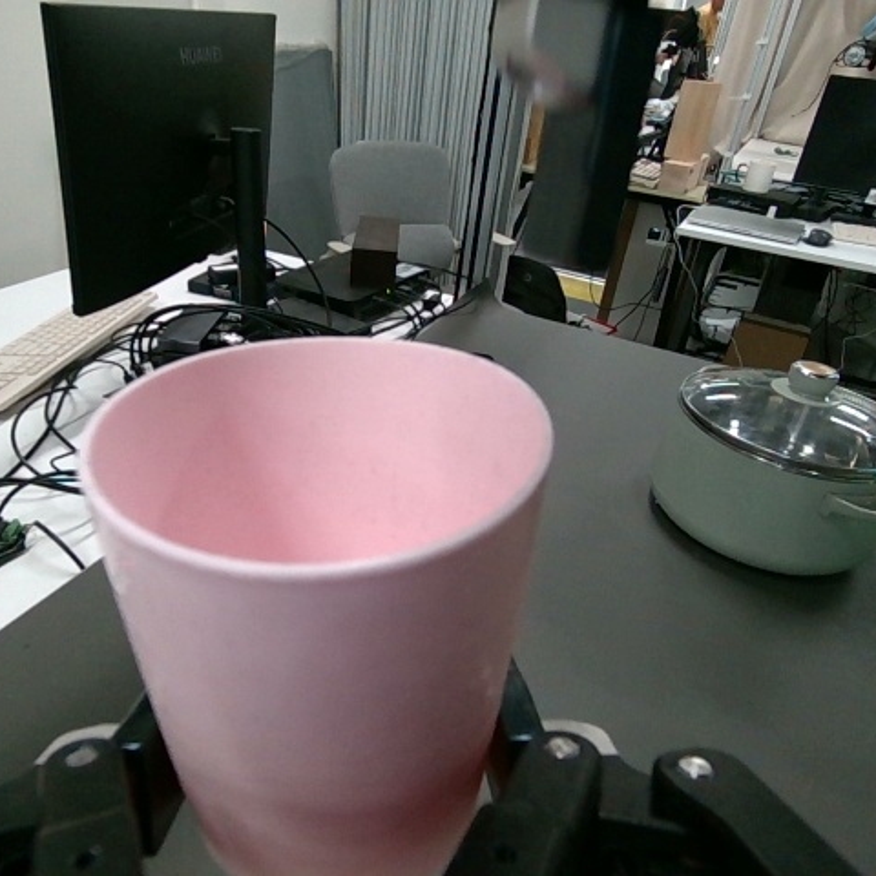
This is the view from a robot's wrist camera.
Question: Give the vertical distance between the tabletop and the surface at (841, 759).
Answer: 0.0 in

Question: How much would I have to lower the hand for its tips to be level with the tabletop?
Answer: 13.3 in

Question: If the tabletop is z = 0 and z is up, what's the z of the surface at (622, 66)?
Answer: 18.3 in

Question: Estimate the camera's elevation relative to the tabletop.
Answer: 18.9 in

